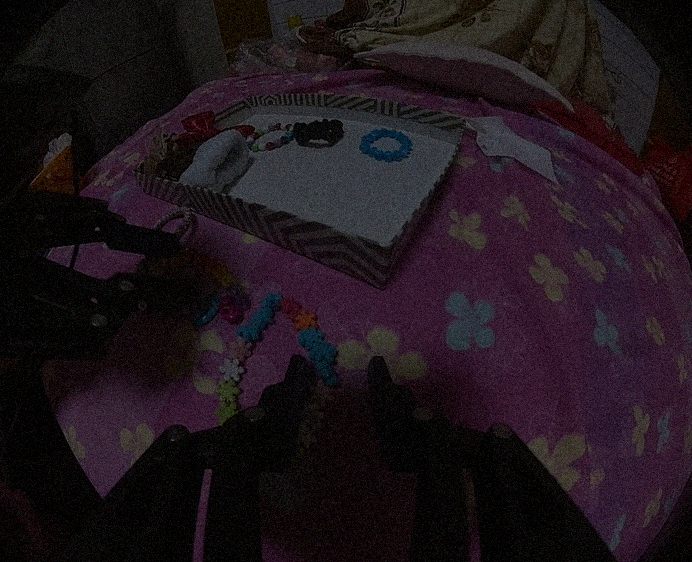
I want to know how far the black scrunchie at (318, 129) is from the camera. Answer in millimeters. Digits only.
247
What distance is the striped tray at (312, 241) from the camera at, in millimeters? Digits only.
149
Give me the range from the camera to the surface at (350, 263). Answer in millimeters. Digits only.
147
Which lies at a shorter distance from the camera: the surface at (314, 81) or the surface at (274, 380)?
surface at (274, 380)
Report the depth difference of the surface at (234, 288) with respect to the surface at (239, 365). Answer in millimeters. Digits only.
21
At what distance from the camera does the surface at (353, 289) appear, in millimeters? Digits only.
155
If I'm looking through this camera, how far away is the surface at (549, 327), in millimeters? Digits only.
124
